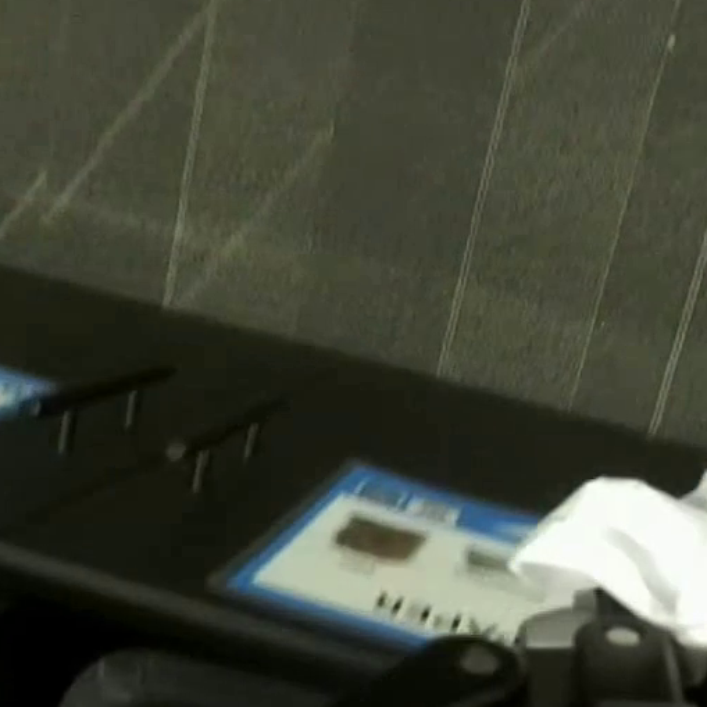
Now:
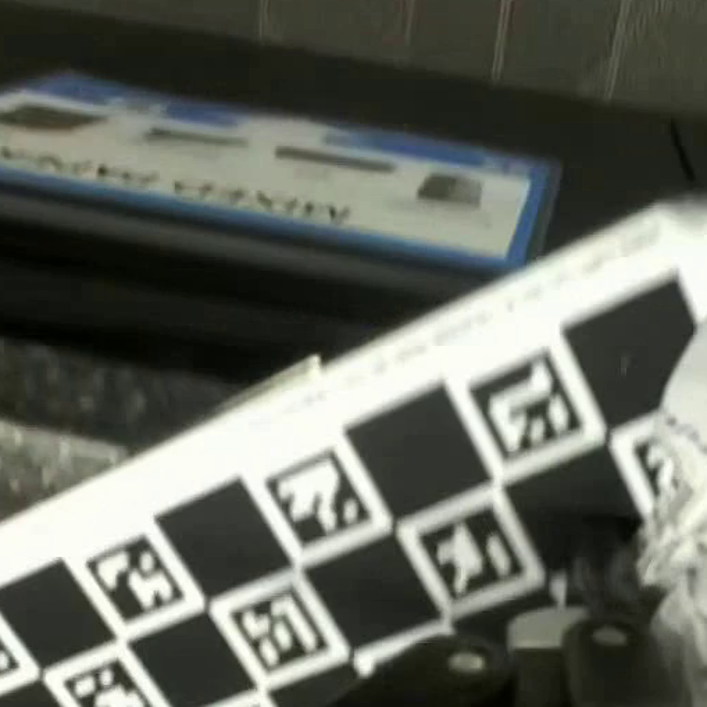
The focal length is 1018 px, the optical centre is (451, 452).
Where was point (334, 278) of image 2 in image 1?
out of view
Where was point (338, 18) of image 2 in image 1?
[513, 365]
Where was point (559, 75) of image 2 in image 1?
out of view
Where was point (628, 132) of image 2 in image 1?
out of view
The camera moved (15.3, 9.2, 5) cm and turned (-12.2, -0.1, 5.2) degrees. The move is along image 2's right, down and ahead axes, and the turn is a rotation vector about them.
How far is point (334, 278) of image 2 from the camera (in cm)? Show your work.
In image 1: out of view, so can't triangulate
Depth ≈ 36.4 cm
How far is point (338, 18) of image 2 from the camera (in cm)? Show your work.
In image 1: (513, 365)
Lens distortion: small
With the camera's turn undone = (513, 365) rotated by (12.2, 0.1, -5.2) degrees = (499, 134)
Disparity in x = 499 - 338 = 161 px
Pixels from centre = 499 - 451 = 48 px
Depth = (focal length * move right - pixels from centre * move ahead) / disparity = (1018 * 15.3 - 48 * 5) / 161 = (15575.4 - 240) / 161 = 15335.4 / 161 = 95.3 cm
